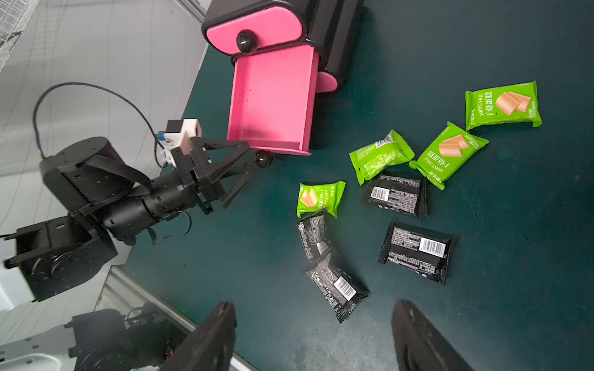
1. Which object has the greater depth, point (199, 143) or point (95, 52)?
point (95, 52)
2. What's the distance from my viewpoint to point (35, 344)?
32.1 cm
3. Camera distance of point (439, 150)?
31.5 cm
4. So how far away from us is point (553, 334) in this picture?
22.4 cm
5. Out of point (240, 59) and point (424, 94), which one is the farther away?
point (240, 59)
6. Any idea how far point (439, 150) is from point (240, 59)?
36.7 cm
